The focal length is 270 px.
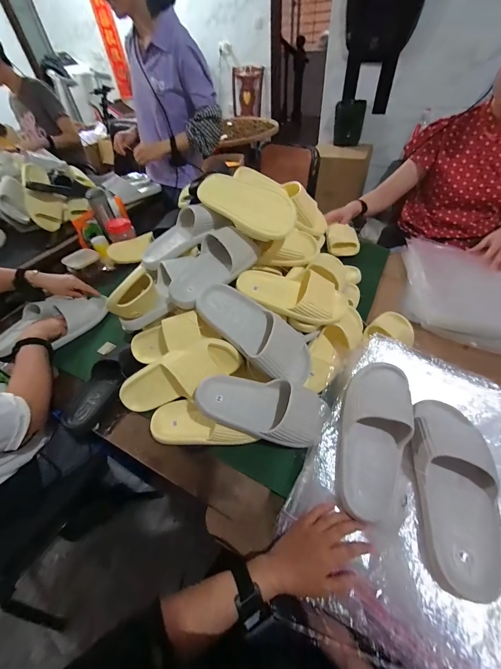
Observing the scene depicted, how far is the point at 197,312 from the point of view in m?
0.526

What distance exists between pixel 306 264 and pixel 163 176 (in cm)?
93.5

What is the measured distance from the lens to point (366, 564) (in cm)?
39.1

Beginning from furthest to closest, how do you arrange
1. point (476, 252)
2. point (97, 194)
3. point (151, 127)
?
1. point (151, 127)
2. point (97, 194)
3. point (476, 252)

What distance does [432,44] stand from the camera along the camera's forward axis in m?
1.455

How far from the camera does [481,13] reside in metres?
1.305

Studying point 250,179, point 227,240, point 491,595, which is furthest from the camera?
point 250,179

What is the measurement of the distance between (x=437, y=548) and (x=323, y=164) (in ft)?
6.455

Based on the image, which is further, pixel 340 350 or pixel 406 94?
pixel 406 94

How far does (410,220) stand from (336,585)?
1.135 metres

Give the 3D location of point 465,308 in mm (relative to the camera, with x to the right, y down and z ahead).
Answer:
(582, -70, 725)

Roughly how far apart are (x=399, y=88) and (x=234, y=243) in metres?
1.945

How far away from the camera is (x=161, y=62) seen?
898 mm

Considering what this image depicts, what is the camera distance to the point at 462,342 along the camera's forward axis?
617 millimetres

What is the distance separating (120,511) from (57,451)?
0.442m

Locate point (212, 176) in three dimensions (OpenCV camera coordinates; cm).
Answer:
(-8.6, -36.1, 61.2)

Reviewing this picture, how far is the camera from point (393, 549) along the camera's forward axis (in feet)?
1.270

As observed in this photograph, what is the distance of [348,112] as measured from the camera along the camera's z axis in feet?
5.944

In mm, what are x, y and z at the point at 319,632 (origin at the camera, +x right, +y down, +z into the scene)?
(98, 421, 379)

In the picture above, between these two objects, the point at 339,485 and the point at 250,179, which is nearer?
the point at 339,485

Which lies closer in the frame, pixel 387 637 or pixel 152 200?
pixel 387 637

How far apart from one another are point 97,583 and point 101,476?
319mm

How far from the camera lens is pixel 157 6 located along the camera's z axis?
855mm
